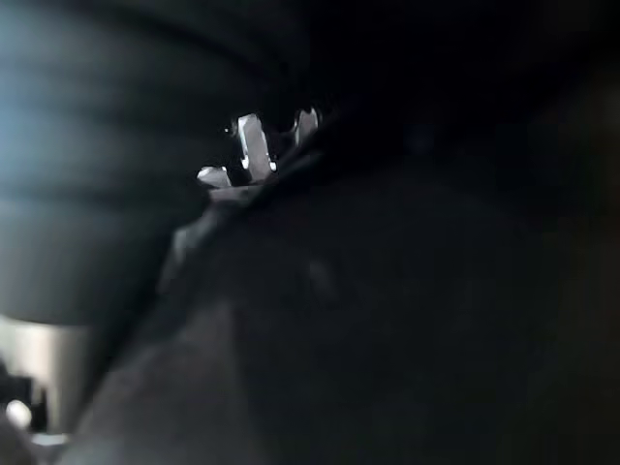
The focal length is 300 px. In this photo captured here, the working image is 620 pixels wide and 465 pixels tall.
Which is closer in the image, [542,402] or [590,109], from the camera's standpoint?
[542,402]

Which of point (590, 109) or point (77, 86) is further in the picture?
point (590, 109)

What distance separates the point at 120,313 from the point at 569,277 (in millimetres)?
112

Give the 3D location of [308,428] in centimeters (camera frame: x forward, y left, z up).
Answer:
(6.3, -0.3, -3.7)

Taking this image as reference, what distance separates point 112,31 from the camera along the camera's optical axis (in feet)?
0.216

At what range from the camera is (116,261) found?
6.6cm

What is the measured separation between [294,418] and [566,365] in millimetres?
59

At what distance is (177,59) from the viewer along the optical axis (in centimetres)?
7.4

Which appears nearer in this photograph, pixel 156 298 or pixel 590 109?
pixel 156 298

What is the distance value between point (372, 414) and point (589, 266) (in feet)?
0.231

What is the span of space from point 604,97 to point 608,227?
5.2cm

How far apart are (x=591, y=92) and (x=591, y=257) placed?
0.217ft

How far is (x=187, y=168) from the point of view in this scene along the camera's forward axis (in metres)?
0.067

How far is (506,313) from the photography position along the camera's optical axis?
7.7 cm

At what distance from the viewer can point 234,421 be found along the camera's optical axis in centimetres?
6.6

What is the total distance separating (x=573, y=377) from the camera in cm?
6.3

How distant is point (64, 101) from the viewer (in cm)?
6.6

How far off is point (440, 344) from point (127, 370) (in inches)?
2.79

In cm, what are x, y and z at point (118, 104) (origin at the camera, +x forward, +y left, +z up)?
(7.1, 4.1, 3.3)

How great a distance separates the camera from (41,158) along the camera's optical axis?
0.068m

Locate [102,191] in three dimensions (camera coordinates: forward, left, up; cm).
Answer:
(6.1, 3.8, 1.1)
